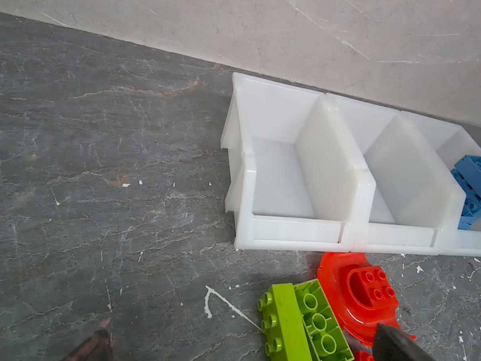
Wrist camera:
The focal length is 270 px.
How much more must the gripper move forward for its fingers to be level with the red arch near [334, 284]? [m] Digits only.
Answer: 0.133
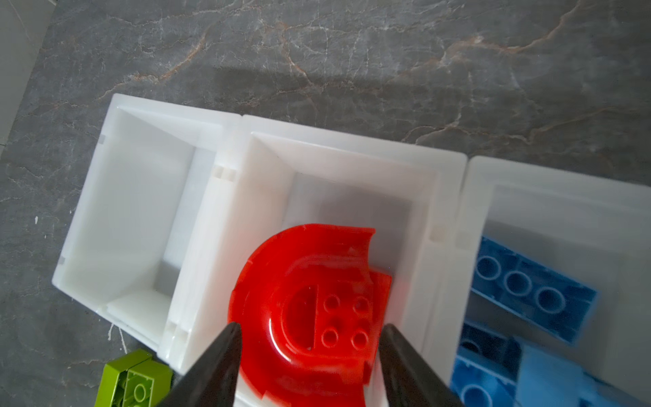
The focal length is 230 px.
How much more must the gripper move forward for its fingers to be level with the red arch near [303, 282]? [m] Digits only.
Answer: 0.034
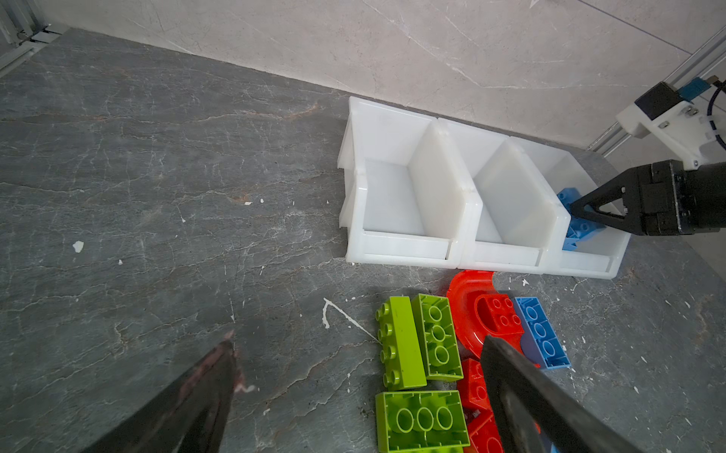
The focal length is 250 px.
How much more must the gripper move forward for its fingers to be level with the small red brick near [497, 314]? [m] Digits only.
Answer: 0.126
